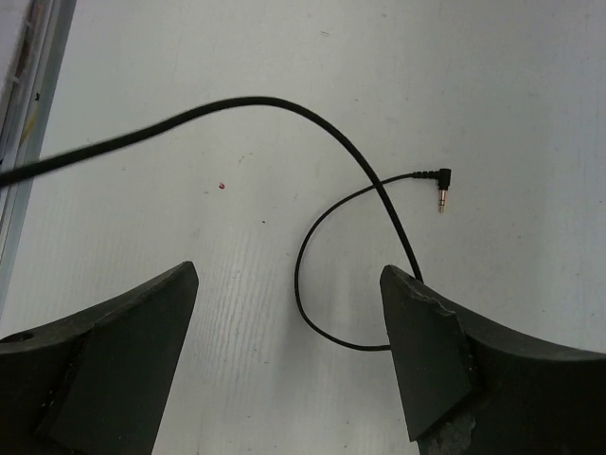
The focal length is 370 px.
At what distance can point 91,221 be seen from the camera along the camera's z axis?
0.263 m

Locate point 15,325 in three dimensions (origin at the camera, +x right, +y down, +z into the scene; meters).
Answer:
(-0.201, 0.064, 0.256)

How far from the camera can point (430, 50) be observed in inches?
10.17

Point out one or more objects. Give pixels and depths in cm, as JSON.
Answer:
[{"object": "plug", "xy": [440, 190], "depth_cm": 24.1}]

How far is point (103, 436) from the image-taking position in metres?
0.083

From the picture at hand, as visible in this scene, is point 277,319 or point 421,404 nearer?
point 421,404

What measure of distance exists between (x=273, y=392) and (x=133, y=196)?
0.165 m

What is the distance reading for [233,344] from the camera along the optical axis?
0.785 ft

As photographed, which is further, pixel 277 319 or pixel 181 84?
pixel 181 84

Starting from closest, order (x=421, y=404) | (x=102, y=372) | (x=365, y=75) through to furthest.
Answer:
(x=102, y=372), (x=421, y=404), (x=365, y=75)

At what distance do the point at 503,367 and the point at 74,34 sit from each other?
1.184ft

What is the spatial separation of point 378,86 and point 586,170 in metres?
0.145

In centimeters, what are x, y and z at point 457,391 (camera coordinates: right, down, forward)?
(3.3, 3.4, 7.9)

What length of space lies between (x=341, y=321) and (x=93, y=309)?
0.538 feet

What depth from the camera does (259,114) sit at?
26.3 centimetres

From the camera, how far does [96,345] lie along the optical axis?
7.9 cm

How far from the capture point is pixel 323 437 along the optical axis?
0.225 m

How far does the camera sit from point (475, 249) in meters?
0.234
